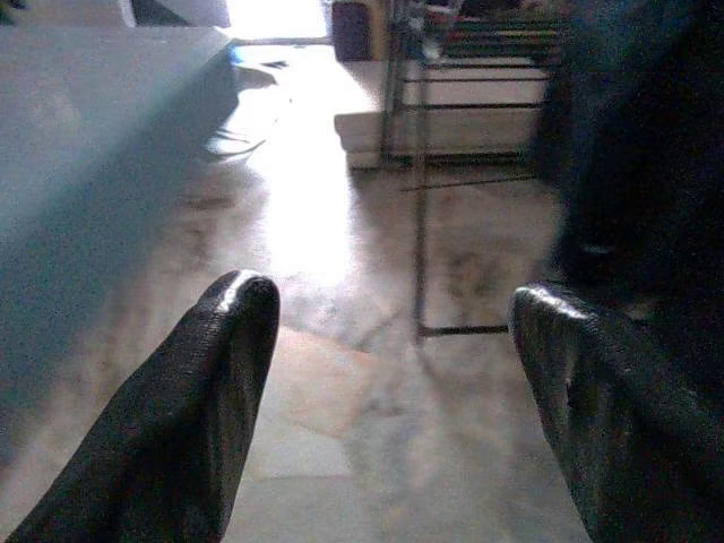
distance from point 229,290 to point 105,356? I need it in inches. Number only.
40.5
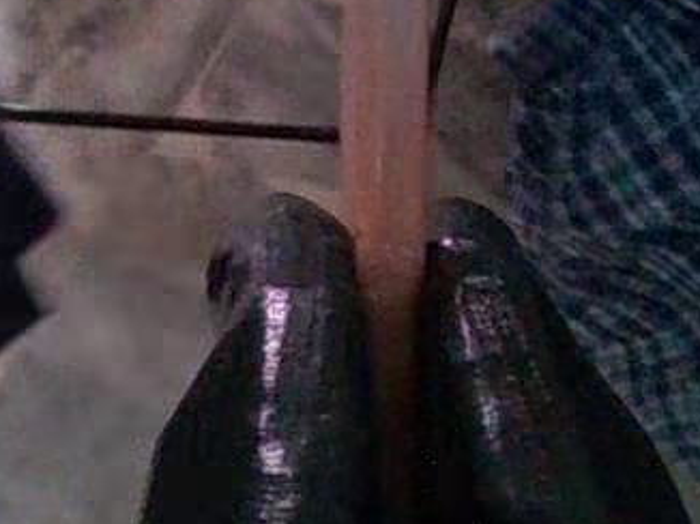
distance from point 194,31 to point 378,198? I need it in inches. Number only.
39.6
